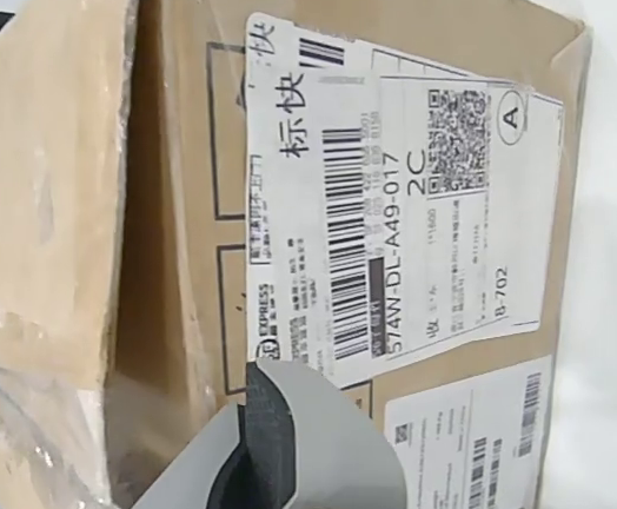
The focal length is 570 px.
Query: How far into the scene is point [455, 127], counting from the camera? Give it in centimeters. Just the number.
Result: 16.8
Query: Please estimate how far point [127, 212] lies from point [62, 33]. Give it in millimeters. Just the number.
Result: 45
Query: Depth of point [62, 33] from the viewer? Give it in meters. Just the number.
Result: 0.135
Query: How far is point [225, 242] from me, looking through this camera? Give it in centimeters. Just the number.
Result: 12.1
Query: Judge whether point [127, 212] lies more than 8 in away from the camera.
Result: Nope.
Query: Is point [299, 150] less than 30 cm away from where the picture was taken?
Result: Yep.
